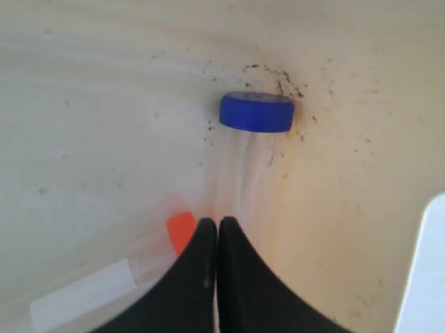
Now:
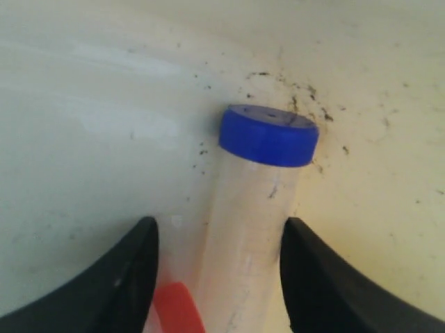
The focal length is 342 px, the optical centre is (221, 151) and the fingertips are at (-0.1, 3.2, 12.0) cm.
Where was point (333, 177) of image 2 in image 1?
[309, 143]
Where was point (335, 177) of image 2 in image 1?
[310, 142]
